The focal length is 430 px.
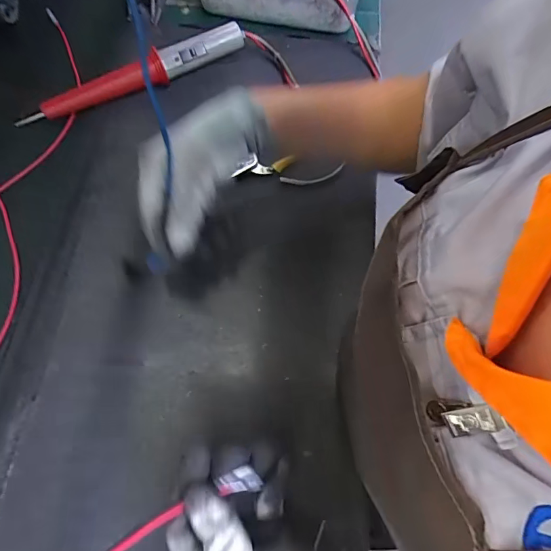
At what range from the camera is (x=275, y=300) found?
0.43 m

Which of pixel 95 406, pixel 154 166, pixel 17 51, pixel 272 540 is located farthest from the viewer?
pixel 17 51

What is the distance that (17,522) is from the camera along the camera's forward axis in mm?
342

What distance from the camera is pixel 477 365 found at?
16.7 cm

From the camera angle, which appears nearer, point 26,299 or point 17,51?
point 26,299

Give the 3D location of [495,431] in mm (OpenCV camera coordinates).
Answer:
(90, 64, 174)

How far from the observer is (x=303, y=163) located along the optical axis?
1.595ft

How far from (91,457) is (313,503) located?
0.637 feet

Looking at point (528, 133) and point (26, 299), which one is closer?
point (528, 133)

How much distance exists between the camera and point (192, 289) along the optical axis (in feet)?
1.40

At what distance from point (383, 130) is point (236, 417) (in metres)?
0.29

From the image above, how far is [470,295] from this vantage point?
0.22 metres

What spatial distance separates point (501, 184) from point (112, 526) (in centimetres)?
37.0

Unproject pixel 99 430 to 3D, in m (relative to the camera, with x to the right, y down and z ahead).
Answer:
(-0.156, 0.137, 0.375)

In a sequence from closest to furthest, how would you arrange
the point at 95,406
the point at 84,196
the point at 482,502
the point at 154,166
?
the point at 482,502 < the point at 154,166 < the point at 95,406 < the point at 84,196

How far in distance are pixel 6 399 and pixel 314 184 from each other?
376 mm

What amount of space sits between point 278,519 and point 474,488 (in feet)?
0.55

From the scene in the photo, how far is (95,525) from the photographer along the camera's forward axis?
1.124ft

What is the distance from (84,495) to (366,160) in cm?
38.9

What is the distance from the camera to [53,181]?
0.49m

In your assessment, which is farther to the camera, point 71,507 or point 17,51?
point 17,51

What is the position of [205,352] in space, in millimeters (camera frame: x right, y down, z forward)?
(-67, 74, 406)

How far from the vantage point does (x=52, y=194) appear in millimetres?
482
